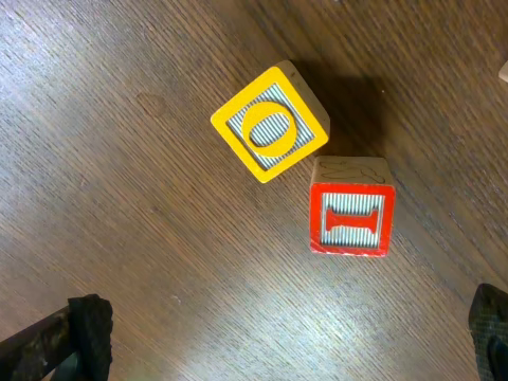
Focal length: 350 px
1. Determine whether the gripper is lined up with the yellow block @ (277,95) to a tolerance of 1.5 inches. Answer in JSON.
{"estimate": false}
2. Is the yellow block @ (277,95) still farther away than 3.1 inches along the line the tool tip is pointing? Answer in JSON.
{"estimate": false}
